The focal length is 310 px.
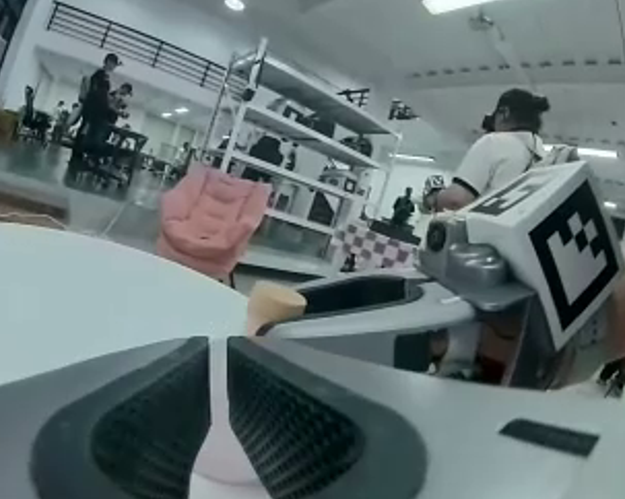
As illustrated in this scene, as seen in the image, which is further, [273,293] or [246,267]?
[246,267]

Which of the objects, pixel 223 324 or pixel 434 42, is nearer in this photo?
pixel 223 324

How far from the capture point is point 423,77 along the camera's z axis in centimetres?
385.7

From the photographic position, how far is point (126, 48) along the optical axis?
486.2cm

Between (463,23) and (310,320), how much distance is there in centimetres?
355.4

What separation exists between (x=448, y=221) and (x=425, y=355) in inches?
3.51

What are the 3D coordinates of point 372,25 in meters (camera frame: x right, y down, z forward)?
(0.804, -2.399, 3.006)

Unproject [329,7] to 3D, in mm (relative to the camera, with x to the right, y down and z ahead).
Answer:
(303, -2321, 2561)

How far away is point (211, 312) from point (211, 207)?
6.182 feet

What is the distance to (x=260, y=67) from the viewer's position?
7.176ft

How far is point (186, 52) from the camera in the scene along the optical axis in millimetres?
5354

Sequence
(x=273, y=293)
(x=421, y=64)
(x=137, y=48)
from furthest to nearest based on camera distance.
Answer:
1. (x=137, y=48)
2. (x=421, y=64)
3. (x=273, y=293)

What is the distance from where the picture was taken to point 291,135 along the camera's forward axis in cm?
297.3

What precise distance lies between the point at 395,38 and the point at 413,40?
8.38 inches

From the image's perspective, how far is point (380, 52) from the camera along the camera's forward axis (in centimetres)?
357.5

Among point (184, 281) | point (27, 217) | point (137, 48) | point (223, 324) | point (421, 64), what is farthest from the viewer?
point (137, 48)

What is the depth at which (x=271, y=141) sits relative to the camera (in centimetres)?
353.5

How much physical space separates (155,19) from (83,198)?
5378 millimetres

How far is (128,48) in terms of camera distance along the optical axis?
4.879m

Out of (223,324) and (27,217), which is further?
(27,217)

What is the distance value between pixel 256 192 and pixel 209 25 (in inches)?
220.91

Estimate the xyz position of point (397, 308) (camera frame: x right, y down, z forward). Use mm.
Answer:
(39, 27, 151)

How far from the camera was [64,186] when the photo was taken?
2.115 m
